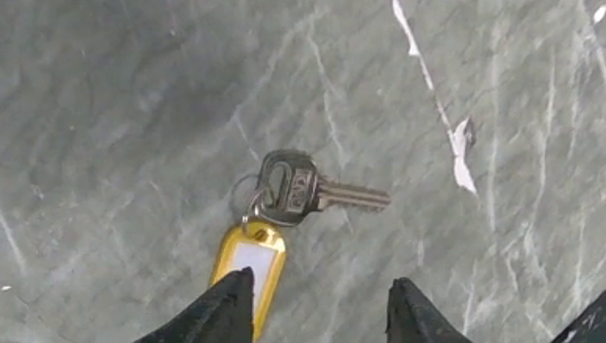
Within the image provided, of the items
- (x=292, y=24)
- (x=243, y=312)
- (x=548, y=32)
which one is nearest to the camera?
(x=243, y=312)

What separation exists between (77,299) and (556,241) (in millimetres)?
206

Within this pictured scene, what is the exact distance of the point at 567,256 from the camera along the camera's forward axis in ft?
1.003

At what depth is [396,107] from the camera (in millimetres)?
239

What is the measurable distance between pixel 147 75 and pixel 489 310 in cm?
18.0

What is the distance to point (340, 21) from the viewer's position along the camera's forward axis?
22.0 centimetres

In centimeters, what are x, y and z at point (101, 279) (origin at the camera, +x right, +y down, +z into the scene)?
(-6.1, 3.3, 20.7)

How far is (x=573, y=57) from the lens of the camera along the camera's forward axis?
0.271 meters

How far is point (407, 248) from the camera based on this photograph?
26.0 cm

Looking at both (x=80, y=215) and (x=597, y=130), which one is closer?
(x=80, y=215)

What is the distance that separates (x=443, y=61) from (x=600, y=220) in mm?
128

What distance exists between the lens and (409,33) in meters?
0.232

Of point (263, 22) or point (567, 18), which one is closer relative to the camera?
point (263, 22)

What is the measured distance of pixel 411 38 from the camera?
0.766 ft

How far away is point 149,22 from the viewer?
0.634 ft

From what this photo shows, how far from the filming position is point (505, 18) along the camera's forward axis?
0.249m

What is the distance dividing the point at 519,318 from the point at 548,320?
20mm

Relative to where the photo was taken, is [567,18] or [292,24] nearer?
[292,24]

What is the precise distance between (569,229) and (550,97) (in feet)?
0.219

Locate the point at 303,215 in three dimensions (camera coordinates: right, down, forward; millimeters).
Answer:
(0, 15, 231)

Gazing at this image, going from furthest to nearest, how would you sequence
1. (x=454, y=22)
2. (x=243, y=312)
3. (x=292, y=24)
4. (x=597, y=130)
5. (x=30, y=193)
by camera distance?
(x=597, y=130)
(x=454, y=22)
(x=292, y=24)
(x=30, y=193)
(x=243, y=312)

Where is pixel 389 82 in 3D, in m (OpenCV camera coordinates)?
(0.030, -0.031, 0.234)

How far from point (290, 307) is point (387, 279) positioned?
4.1cm
